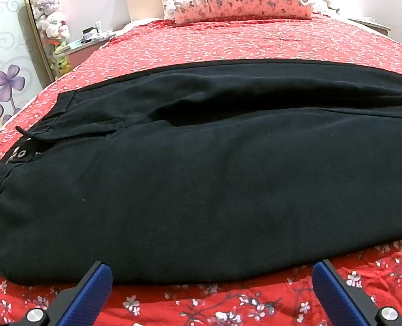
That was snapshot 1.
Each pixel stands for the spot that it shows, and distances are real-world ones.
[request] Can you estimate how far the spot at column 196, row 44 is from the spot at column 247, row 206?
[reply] Approx. 66.8 cm.
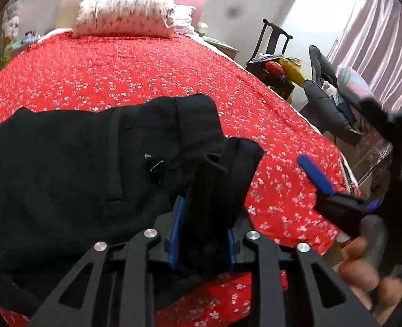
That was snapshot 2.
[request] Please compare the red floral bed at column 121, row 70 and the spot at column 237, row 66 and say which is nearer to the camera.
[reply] The red floral bed at column 121, row 70.
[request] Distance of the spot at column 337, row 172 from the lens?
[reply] Approx. 37.4 cm.
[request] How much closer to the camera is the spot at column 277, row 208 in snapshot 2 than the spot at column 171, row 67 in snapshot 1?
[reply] 23.0 cm.
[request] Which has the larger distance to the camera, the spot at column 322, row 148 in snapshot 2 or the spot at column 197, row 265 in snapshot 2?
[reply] The spot at column 322, row 148 in snapshot 2.
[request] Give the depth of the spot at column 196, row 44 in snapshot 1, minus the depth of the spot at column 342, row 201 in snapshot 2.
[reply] 55.8 cm.
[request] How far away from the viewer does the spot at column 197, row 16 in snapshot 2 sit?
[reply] Approx. 128.9 cm.
